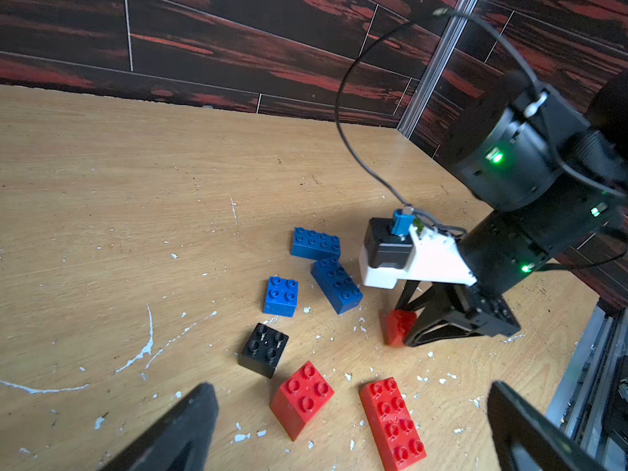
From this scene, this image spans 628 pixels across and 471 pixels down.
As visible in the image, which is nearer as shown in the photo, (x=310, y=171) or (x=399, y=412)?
(x=399, y=412)

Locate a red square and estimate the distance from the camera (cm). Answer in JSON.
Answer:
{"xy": [303, 398], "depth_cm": 20.7}

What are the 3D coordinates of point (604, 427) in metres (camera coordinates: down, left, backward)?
(0.227, -0.365, -0.310)

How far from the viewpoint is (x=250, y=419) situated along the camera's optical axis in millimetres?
223

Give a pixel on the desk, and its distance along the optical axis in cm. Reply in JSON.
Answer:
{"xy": [68, 202], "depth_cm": 31.9}

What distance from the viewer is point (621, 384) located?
0.354 m

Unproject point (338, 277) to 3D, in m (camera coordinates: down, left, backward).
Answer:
(0.046, -0.031, -0.323)

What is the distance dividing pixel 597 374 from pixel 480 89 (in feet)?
2.142

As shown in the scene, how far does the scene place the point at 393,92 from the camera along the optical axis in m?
0.804

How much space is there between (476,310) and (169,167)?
0.409 meters

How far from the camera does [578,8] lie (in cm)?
52.6

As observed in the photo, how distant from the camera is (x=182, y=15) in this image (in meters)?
0.472

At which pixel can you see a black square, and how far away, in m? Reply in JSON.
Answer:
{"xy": [264, 349], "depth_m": 0.245}

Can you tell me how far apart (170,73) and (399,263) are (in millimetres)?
528

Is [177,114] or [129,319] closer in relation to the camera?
[129,319]

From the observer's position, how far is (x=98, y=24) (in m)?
0.438

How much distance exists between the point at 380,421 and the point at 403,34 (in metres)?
0.803

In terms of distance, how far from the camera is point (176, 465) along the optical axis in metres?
0.085

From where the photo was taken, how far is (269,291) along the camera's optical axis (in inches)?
11.18

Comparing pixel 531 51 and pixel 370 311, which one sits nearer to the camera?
pixel 370 311

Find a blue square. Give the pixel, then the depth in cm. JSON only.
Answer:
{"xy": [281, 295], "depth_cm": 28.7}
